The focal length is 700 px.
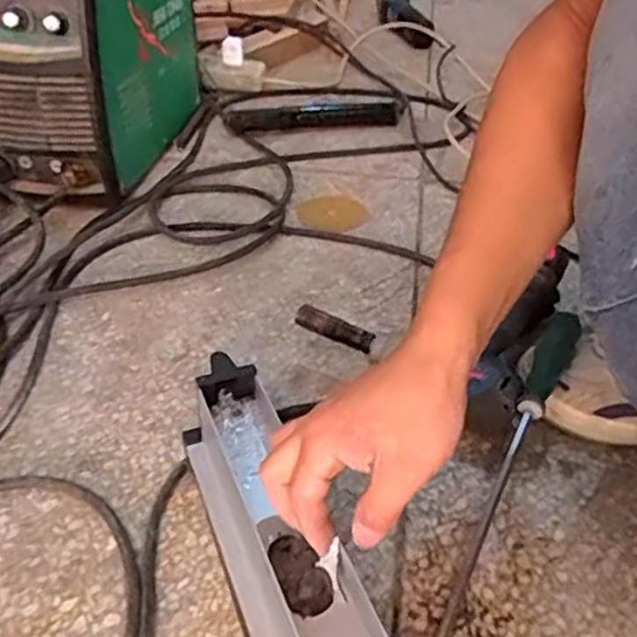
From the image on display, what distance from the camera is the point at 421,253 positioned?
864mm

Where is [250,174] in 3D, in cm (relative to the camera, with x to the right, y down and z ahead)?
(-10.0, -21.1, 102.8)

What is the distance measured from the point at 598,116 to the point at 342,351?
398mm

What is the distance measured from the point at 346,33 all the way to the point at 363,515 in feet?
4.64

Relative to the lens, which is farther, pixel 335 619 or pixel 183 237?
pixel 183 237

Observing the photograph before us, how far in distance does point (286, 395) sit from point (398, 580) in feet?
0.72

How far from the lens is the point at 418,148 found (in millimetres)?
1096

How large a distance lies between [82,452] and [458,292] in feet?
1.23

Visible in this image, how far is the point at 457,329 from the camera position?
406 millimetres

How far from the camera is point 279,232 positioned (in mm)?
881

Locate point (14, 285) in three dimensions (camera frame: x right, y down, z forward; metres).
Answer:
(-0.330, -0.036, 0.766)

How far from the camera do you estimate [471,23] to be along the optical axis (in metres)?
1.73

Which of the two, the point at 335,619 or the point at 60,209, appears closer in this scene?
the point at 335,619

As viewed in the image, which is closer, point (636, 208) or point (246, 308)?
point (636, 208)

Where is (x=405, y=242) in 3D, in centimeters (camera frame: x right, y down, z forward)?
(11.0, -9.6, 88.5)

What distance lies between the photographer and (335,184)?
1012 mm

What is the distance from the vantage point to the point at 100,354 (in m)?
0.72

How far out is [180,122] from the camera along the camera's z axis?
45.29 inches

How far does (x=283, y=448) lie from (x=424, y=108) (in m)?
0.95

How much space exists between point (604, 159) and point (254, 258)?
53.4 centimetres

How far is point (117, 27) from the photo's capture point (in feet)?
2.90

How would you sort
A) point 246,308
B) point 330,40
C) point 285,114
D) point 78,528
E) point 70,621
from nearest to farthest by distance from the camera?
point 70,621 < point 78,528 < point 246,308 < point 285,114 < point 330,40

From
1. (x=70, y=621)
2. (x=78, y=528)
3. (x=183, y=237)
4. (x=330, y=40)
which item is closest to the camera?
(x=70, y=621)
